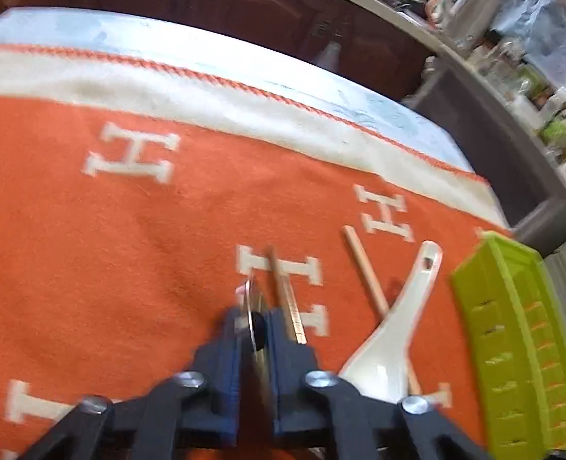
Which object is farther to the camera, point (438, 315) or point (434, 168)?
point (434, 168)

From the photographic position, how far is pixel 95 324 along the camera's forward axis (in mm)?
99

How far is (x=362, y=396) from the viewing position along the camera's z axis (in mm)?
73

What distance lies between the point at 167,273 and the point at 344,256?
97mm

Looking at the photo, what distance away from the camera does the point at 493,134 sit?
2.206 ft

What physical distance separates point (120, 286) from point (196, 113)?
0.423 ft

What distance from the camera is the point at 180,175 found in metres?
0.158

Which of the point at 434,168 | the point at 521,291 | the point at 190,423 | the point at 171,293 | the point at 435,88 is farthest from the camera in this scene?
the point at 435,88

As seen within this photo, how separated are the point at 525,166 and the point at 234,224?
0.755 metres

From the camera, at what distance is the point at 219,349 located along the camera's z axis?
0.093 meters

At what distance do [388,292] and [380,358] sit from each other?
0.165ft

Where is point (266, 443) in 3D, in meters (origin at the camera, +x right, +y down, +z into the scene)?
(-0.004, 0.081, 0.102)

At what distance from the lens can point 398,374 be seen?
0.442ft

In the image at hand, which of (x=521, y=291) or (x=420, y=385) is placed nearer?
(x=420, y=385)

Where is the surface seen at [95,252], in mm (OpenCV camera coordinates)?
(-77, 9, 115)

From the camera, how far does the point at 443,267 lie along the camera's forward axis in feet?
0.717

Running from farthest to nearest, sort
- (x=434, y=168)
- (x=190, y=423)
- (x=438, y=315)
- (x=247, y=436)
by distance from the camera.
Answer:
(x=434, y=168) > (x=438, y=315) > (x=247, y=436) > (x=190, y=423)

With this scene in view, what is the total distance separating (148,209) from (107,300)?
49 millimetres

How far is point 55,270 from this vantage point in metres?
0.102

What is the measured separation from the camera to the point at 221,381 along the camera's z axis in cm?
7.9

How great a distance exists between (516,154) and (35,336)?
0.872 m

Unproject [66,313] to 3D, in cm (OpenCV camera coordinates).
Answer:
(-8.0, 3.2, 9.6)

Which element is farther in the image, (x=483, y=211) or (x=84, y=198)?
(x=483, y=211)
